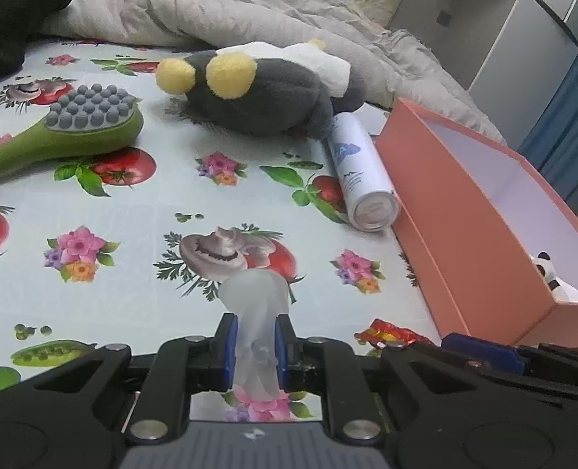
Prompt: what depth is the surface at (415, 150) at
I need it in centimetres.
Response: Maybe 41 centimetres.

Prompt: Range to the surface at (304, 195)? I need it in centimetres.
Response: Close to 41 centimetres.

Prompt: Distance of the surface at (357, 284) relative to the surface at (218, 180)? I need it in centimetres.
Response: Around 18 centimetres.

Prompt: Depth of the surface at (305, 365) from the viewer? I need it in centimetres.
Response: I'd estimate 10 centimetres.

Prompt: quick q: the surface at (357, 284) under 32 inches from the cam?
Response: Yes.

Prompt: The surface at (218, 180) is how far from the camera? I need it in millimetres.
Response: 373 millimetres or so.

